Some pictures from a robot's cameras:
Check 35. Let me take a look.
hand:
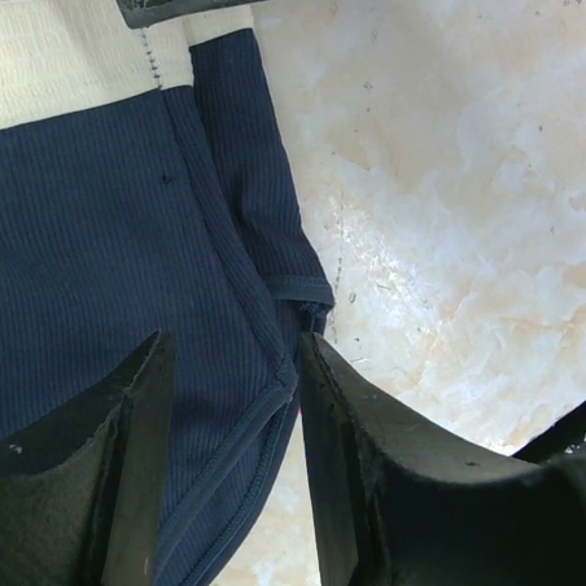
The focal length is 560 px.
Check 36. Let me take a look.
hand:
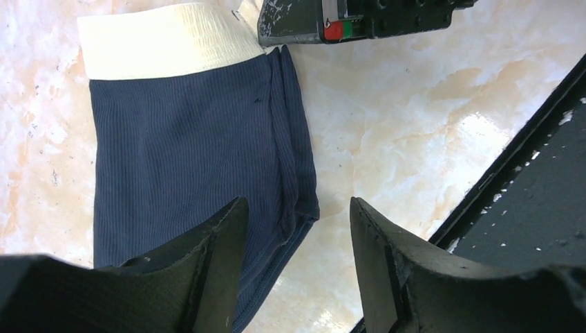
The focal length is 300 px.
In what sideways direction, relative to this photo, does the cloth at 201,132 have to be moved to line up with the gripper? Right.
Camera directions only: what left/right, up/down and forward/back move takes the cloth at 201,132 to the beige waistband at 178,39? 0.8 centimeters left / 5.1 centimeters up / 1.8 centimeters back.
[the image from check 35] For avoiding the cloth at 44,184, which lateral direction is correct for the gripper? Right.
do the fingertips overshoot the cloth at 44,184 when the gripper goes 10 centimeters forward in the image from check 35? Yes.
